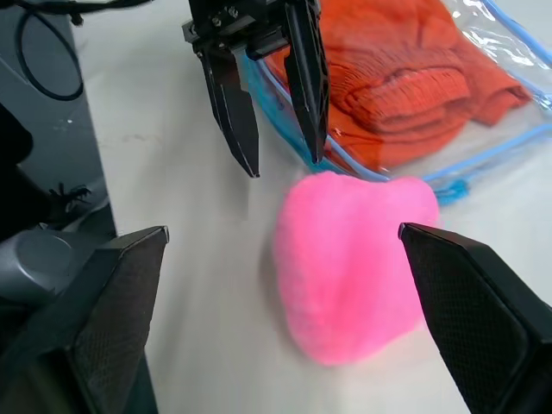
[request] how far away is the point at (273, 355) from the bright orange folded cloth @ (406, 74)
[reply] 22.5 centimetres.
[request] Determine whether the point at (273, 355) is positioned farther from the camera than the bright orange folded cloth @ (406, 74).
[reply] No.
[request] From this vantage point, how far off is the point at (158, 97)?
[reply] 30.4 centimetres.
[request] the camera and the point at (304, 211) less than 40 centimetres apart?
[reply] Yes.
